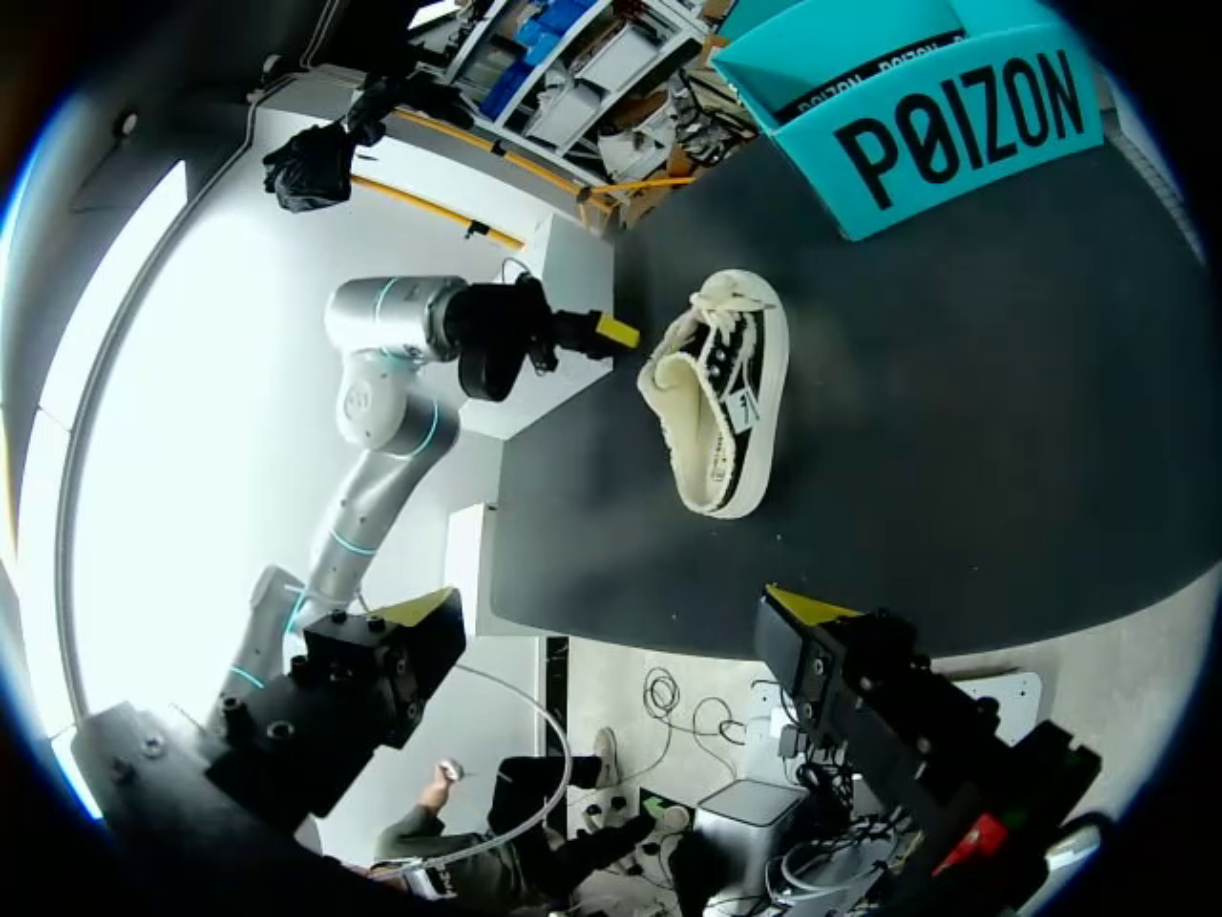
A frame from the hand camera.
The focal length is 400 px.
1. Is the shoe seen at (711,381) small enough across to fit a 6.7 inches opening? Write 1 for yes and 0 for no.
1
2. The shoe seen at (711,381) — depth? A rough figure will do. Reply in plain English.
From the viewpoint of this photo, the shoe seen at (711,381) is 32 centimetres away.
